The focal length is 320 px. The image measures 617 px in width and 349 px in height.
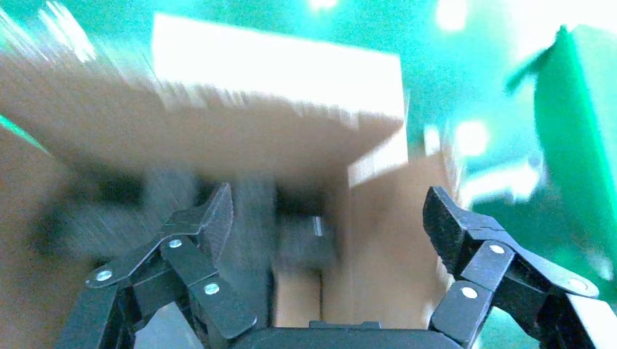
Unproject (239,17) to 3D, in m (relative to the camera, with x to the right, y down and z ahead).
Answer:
(-0.095, -0.215, 0.423)

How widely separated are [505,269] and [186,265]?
0.09 metres

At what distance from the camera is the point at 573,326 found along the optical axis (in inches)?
3.12

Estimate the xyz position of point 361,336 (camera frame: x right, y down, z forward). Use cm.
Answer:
(1.1, 3.5, 6.9)

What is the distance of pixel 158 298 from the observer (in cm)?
10.0

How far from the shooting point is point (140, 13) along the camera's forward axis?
390 millimetres

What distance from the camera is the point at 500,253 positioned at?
0.327ft

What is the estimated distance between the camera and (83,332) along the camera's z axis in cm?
7.3

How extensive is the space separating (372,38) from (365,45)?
0.02 metres

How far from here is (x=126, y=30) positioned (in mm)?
382

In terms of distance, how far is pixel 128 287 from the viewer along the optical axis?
89mm

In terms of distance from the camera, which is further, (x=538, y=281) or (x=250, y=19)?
(x=250, y=19)

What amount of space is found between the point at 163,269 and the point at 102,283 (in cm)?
1.6

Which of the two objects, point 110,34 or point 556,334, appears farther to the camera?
point 110,34

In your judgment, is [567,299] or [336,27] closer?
[567,299]

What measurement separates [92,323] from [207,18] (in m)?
0.42

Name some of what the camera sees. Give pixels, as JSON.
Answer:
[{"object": "carton", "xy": [218, 138]}, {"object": "box", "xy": [299, 295]}]

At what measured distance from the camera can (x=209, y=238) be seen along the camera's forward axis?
11.8 centimetres
